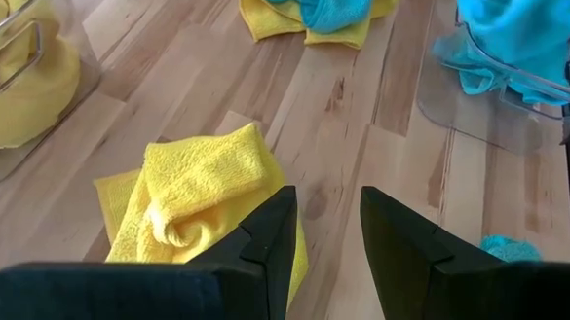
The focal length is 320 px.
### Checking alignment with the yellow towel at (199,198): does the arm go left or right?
left

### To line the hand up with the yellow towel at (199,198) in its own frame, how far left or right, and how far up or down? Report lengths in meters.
0.079 to the left / 0.048 down

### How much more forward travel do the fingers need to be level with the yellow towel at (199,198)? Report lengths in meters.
0.088

